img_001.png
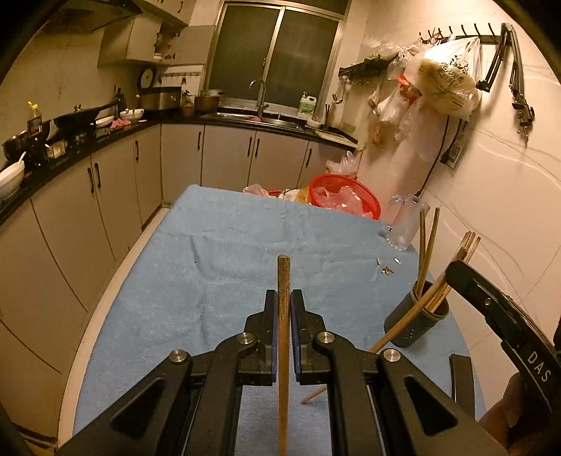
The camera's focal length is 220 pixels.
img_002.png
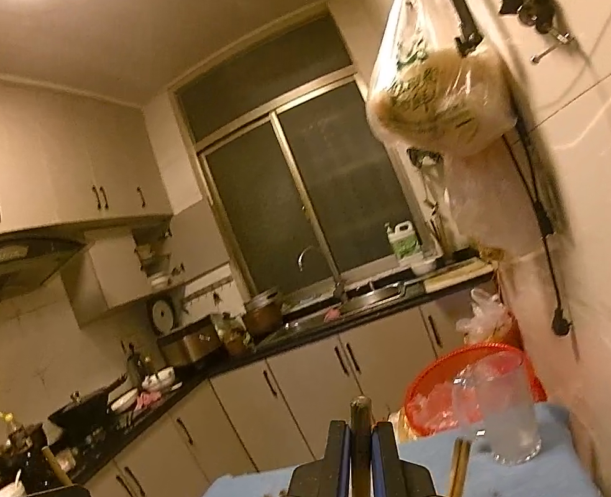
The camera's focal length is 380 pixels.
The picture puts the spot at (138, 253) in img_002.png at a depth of 81.3 inches.
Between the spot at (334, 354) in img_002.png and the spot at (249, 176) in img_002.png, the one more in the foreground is the spot at (334, 354) in img_002.png.
